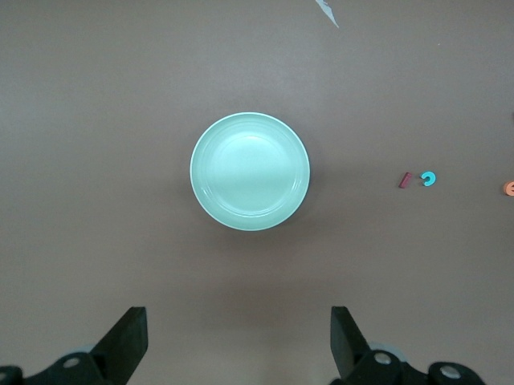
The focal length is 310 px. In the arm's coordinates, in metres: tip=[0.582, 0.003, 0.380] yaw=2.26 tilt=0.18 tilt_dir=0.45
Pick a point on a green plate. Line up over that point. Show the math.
Green plate: at (250, 172)
Where the gripper would land: (262, 174)
Gap right in the picture ≈ -0.020 m
Gap up in the picture ≈ 0.004 m
Picture right, in the arm's axes = (cos(yaw), sin(yaw)) = (cos(2.26), sin(2.26)) = (-0.636, 0.772)
Picture up, in the arm's axes = (-sin(yaw), cos(yaw)) = (-0.772, -0.636)
Move = gap right × picture right + gap up × picture up = -0.020 × (-0.636, 0.772) + 0.004 × (-0.772, -0.636) = (0.010, -0.018) m
Goal = tip + move = (0.582, 0.003) + (0.010, -0.018) = (0.592, -0.015) m
Distance to move = √(0.010² + (-0.018)²) = 0.021 m
Lined up already (within 0.02 m)? 0.021 ≥ 0.02, so no
